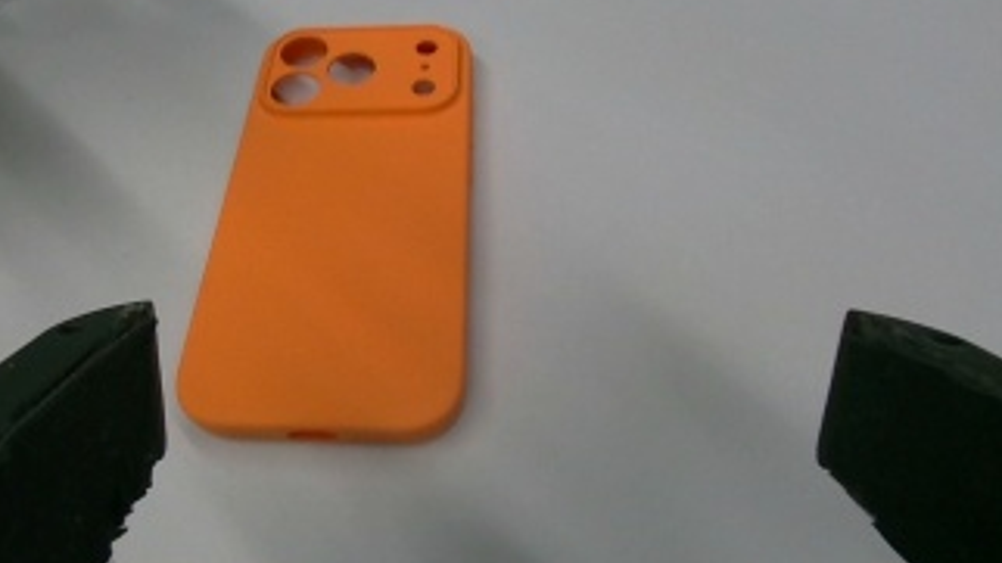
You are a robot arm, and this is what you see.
> I need the width of the orange silicone phone case.
I'd put it at 73 mm.
